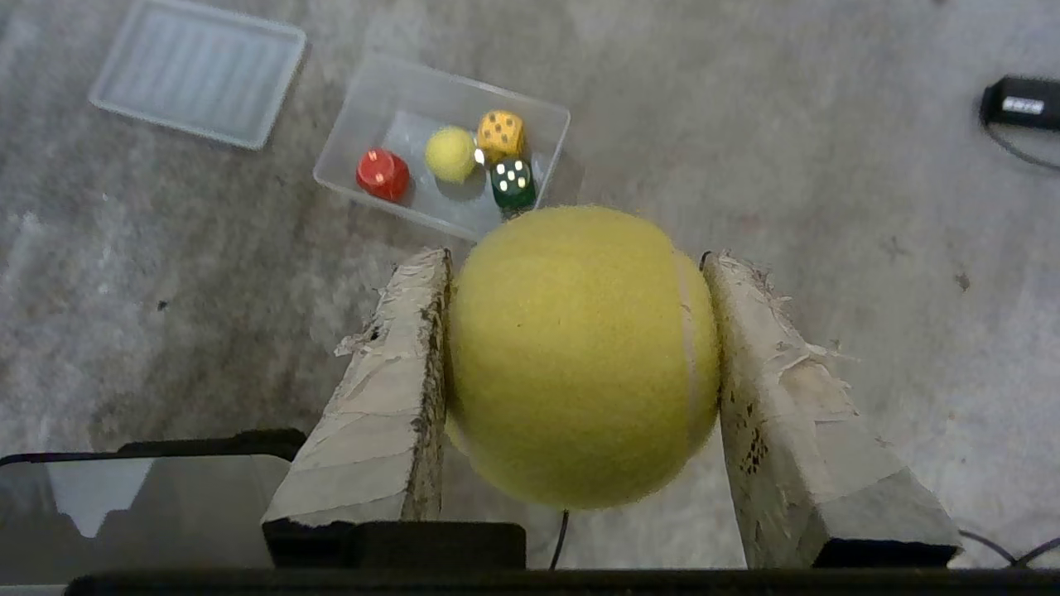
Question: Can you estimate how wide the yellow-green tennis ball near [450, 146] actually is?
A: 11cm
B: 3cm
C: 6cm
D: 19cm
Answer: C: 6cm

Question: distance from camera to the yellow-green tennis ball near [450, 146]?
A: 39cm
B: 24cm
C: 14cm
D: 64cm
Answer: D: 64cm

